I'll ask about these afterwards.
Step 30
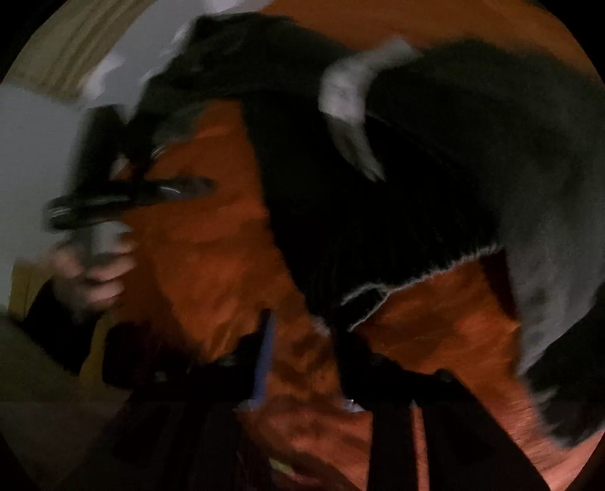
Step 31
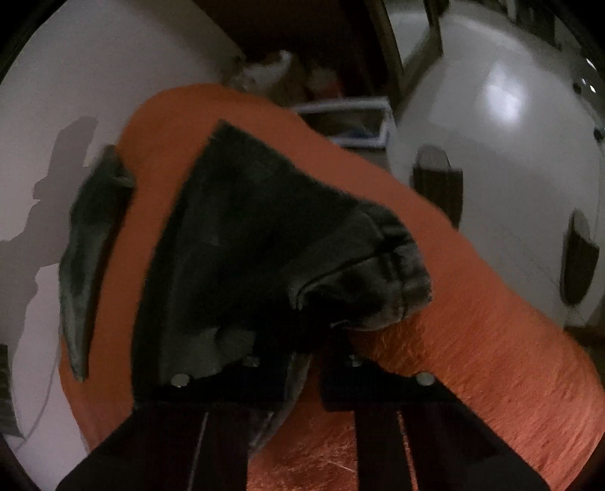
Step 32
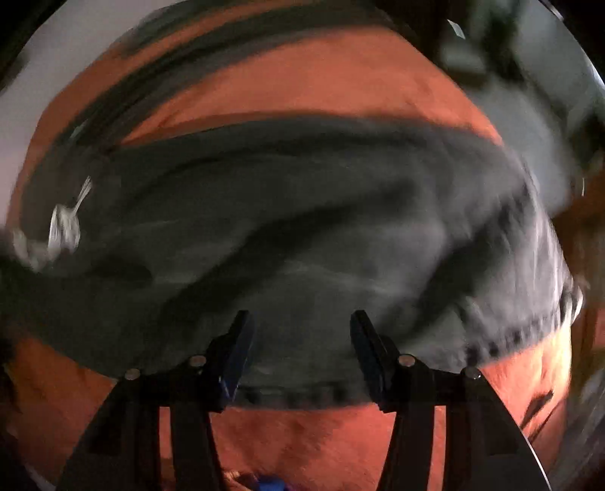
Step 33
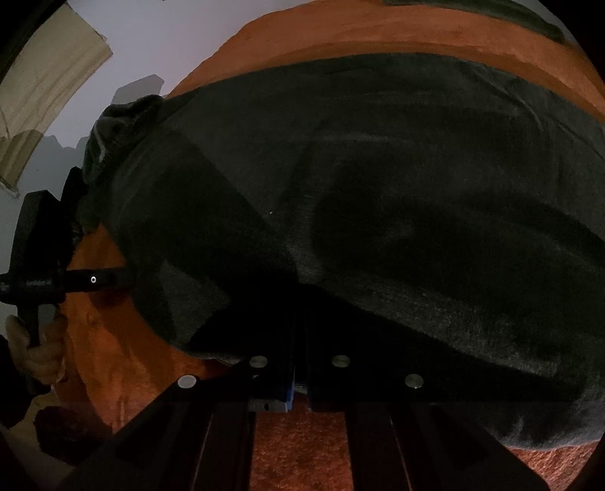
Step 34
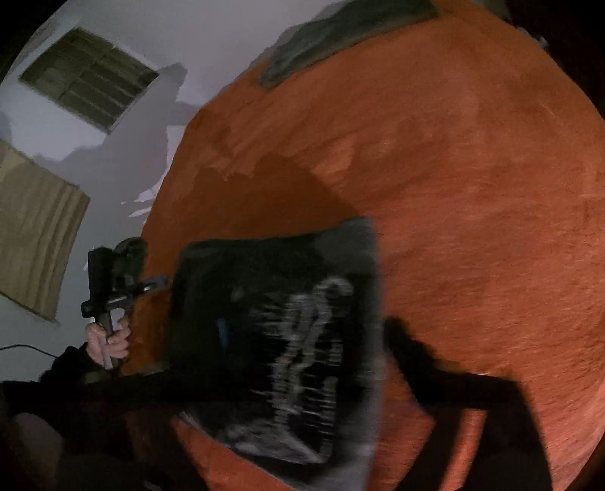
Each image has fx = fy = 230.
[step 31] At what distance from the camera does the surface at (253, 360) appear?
88 mm
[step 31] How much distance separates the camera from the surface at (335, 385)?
76 mm
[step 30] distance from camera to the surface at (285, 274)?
195 mm
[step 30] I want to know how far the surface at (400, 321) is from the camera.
142 mm
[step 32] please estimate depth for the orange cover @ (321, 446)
148 mm
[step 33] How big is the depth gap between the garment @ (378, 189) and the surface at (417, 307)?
29 mm
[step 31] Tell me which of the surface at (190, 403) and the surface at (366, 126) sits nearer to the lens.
the surface at (190, 403)
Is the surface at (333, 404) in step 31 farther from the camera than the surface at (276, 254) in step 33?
no
